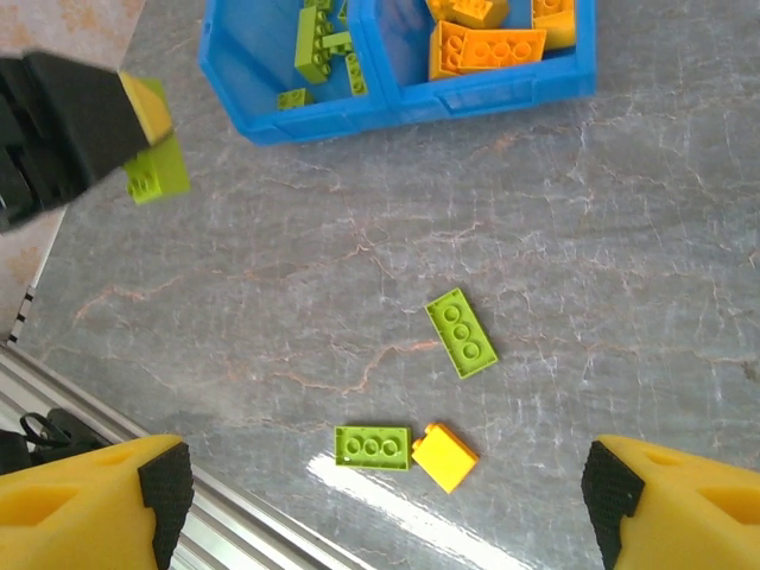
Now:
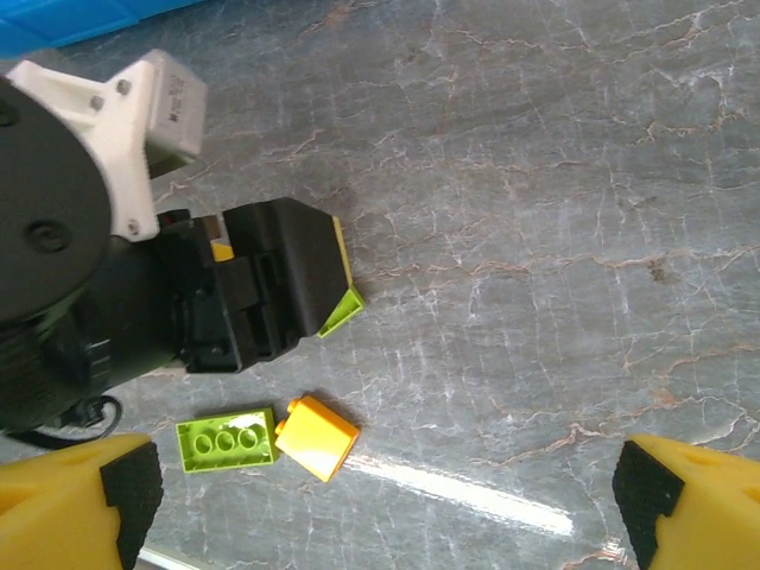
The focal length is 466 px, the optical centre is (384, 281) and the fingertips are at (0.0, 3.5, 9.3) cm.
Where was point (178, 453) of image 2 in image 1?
[332, 449]
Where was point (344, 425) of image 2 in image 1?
[469, 452]
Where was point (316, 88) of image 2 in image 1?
[480, 192]
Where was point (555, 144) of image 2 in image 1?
[668, 258]
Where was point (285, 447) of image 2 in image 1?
[419, 460]
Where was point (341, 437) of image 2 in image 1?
[466, 460]
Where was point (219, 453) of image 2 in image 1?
[364, 455]
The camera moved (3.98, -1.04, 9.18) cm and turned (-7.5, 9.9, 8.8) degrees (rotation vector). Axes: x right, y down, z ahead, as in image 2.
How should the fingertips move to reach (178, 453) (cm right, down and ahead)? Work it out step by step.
In image 1: (332, 449)
Lens distortion: small
Corrected for the turn = (332, 449) rotated by (7.5, -9.9, -8.8) degrees = (274, 399)
Parallax in x = 274 − 178 = 96 px
Pixels from centre = 274 − 384 = -110 px
Depth = (focal length × move right − pixels from centre × move ahead) / parallax = (466 × 3.98 − (-110) × 9.18) / 96 = (1854.68 − (-1009.8)) / 96 = 2864.48 / 96 = 29.8 cm
Right of the camera ≈ -13.3 cm
Down from the camera ≈ 11.1 cm
From the fingertips = (right, down, depth) − fingertips = (-13.3, 11.1, 29.8) − (0.0, 3.5, 9.3) = (-13.3, 7.6, 20.5) cm
Between the fingers? no
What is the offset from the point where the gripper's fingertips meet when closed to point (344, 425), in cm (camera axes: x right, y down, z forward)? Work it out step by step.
In image 1: (469, 452)
Lens distortion: small
Corrected for the turn = (469, 452) rotated by (7.5, -9.9, -8.8) degrees = (405, 375)
Parallax in x = 405 − 344 = 61 px
Pixels from centre = 405 − 384 = 21 px
Depth = (focal length × move right − pixels from centre × move ahead) / parallax = (466 × 3.98 − 21 × 9.18) / 61 = (1854.68 − 192.78) / 61 = 1661.9 / 61 = 27.2 cm
Right of the camera = (x − centre x) × depth / focal length = (344 − 384) × 27.2 / 466 = -2.3 cm
Down from the camera = (y − centre y) × depth / focal length = (425 − 281) × 27.2 / 466 = 8.4 cm
From the fingertips = (right, down, depth) − fingertips = (-2.3, 8.4, 27.2) − (0.0, 3.5, 9.3) = (-2.3, 4.9, 17.9) cm
Between the fingers? no
